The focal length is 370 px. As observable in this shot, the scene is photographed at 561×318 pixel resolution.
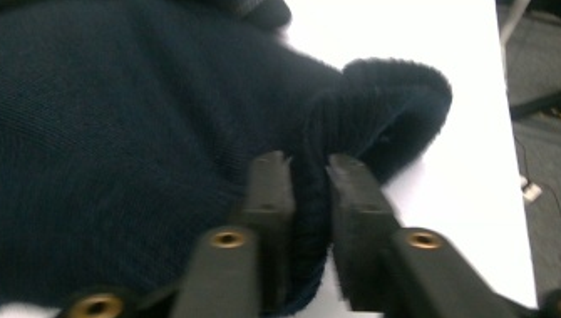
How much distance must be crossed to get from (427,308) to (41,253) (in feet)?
0.398

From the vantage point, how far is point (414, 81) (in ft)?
0.589

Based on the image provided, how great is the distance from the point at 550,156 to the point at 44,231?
1395 mm

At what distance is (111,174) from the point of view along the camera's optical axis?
0.139 metres

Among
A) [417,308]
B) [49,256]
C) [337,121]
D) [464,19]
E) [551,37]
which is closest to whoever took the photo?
[417,308]

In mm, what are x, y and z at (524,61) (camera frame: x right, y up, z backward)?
(1010, 404, -1522)

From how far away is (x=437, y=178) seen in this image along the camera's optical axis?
7.25 inches

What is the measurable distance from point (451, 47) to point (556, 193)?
41.42 inches

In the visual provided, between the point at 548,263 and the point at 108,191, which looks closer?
the point at 108,191

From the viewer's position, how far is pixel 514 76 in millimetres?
1448

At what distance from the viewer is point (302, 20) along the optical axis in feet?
0.951

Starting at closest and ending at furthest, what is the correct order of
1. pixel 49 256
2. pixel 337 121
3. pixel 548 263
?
pixel 49 256, pixel 337 121, pixel 548 263

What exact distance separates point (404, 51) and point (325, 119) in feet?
0.486

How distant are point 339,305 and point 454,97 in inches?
6.24

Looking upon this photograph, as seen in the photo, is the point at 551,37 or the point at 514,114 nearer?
the point at 514,114

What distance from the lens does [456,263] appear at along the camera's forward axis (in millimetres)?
63

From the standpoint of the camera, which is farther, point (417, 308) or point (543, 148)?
point (543, 148)

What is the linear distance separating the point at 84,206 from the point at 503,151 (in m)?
0.206

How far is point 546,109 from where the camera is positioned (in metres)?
1.197

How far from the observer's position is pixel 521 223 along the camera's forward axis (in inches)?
6.59

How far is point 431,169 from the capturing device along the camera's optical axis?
18.8 centimetres

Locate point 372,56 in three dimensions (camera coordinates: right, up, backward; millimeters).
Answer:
(65, 72, -260)

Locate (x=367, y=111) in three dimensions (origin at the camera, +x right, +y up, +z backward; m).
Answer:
(0.038, 0.021, -0.159)
